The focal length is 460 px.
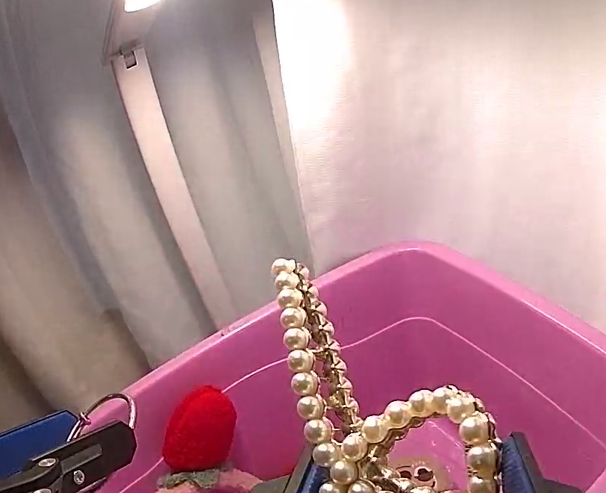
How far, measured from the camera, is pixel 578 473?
23.6cm

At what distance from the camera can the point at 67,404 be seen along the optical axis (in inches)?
18.97

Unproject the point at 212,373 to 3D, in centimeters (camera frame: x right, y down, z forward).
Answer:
(-6.7, 8.7, 31.5)

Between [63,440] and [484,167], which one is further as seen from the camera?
[484,167]

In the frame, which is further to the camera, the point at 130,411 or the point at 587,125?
the point at 130,411

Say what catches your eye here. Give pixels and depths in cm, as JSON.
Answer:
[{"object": "pearl hair clip", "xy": [339, 452], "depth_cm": 9.8}]

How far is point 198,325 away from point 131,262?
4.71 inches

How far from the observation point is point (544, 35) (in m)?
0.207

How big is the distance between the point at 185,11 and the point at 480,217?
1.086ft

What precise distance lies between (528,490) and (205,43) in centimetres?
44.9

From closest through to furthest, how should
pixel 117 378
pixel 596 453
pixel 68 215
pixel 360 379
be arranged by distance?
pixel 596 453, pixel 360 379, pixel 68 215, pixel 117 378

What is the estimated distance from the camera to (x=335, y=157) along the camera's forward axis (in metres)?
0.307

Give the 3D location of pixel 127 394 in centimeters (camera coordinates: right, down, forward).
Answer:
(-12.8, 9.5, 29.5)

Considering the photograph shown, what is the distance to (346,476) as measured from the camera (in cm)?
9.4

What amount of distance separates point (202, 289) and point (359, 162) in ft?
0.690

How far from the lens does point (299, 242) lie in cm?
56.6

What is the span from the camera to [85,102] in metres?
0.394

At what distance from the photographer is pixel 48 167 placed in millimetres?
417
